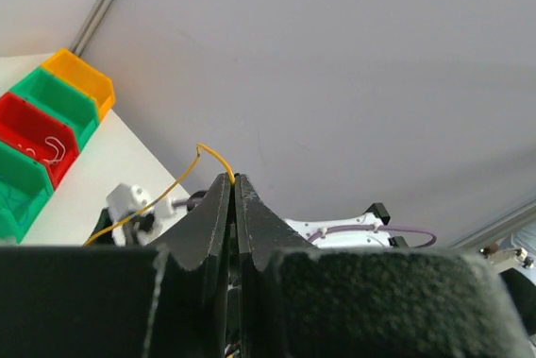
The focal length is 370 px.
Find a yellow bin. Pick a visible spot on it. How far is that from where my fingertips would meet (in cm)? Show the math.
Where the fingertips would meet: pixel (232, 180), depth ≈ 14.9 cm
Yellow bin: pixel (65, 65), depth ≈ 92.7 cm
Ahead = object depth - fingertip depth = 92.7 - 14.9 = 77.8 cm
Right of the fingertips ≈ -42.9 cm
Down from the fingertips ≈ -19.7 cm
Total distance = √(ahead² + right² + down²) = √(77.8² + (-42.9)² + (-19.7)²) = 91.0 cm
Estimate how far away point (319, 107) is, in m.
0.855
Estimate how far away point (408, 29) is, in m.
0.745
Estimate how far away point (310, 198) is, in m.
0.921
